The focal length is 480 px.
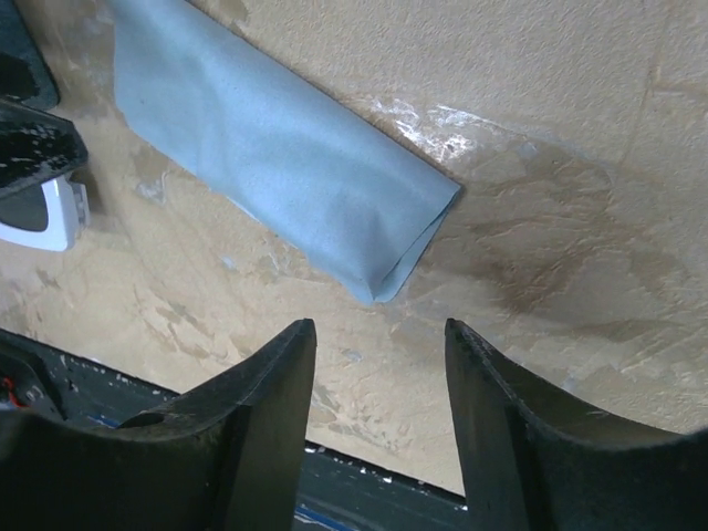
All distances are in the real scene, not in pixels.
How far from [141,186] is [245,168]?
8.4cm

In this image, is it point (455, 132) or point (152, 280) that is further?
point (152, 280)

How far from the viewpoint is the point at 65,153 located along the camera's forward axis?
0.467 feet

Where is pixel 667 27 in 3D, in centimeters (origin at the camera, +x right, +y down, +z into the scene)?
(6.7, -5.1, 9.9)

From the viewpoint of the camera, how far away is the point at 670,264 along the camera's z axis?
12.2 centimetres

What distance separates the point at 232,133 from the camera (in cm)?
15.9

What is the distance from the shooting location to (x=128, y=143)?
0.21 metres

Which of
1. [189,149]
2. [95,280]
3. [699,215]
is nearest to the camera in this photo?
[699,215]

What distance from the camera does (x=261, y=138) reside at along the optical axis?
15.5cm

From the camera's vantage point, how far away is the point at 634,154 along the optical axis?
11.4cm

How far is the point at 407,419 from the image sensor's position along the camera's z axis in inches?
8.25

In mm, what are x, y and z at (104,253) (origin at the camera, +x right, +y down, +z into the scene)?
(-137, -6, 272)

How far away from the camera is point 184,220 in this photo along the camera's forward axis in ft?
0.72

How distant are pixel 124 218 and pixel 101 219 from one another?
0.02 metres

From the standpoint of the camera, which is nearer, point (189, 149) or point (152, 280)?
point (189, 149)

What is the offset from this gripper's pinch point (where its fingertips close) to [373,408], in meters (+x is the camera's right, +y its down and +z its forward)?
(0.002, 0.037, 0.070)

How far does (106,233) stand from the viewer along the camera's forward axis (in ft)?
0.85

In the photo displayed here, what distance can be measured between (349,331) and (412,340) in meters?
0.03

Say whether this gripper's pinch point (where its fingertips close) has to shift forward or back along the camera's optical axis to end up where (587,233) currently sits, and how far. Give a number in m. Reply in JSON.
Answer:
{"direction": "back", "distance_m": 0.018}

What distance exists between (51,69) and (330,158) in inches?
5.84

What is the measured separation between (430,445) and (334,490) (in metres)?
0.09

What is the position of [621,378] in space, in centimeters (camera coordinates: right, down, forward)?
(8.4, 3.6, 14.5)

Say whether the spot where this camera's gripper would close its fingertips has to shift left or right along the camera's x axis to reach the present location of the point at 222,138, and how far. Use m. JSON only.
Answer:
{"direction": "left", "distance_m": 0.051}

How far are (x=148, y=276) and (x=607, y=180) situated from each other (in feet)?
0.74

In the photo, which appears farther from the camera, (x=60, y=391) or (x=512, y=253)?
(x=60, y=391)

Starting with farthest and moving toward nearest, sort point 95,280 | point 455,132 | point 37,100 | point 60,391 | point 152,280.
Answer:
point 60,391 → point 95,280 → point 152,280 → point 37,100 → point 455,132

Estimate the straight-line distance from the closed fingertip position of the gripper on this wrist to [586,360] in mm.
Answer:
68
